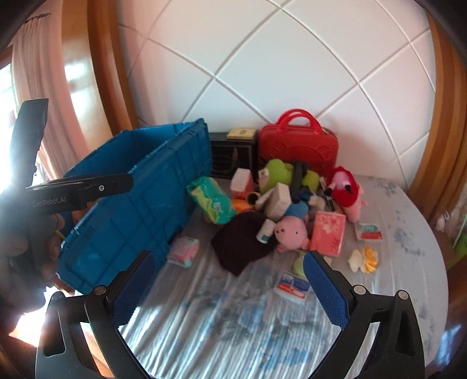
Query: Is it true that the part of the blue crate @ (152, 187) is anywhere but the left half of the image?
Result: No
Query: Rotate the picture 90 degrees clockwise: which edge, bottom or top, is the pink tissue pack @ (328, 233) now closer to?
Result: Bottom
Query: Scanning the picture left to right like English text, which would you reach first, the pink plush pig or the small pink packet @ (184, 251)?
Result: The small pink packet
